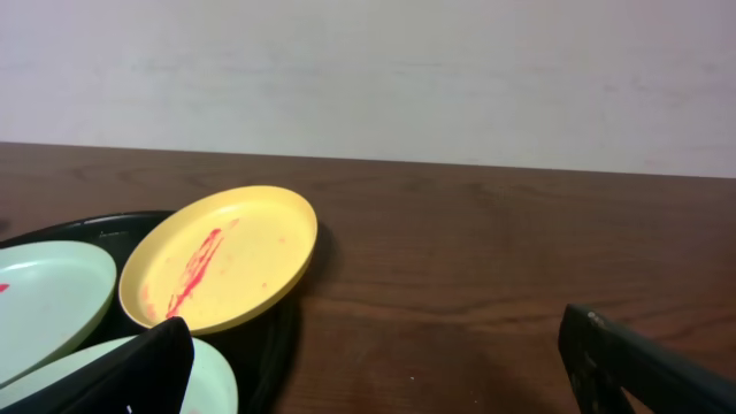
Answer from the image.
<question>The plate @ [219, 262], left of the hand or right of it?
(1) right
(2) left</question>
<answer>(2) left</answer>
<question>Project the fingertip-to-plate @ [219, 262] vector onto the approach axis: how long is it?
(1) 11.8 cm
(2) 22.3 cm
(3) 6.3 cm
(4) 3.3 cm</question>
<answer>(2) 22.3 cm</answer>
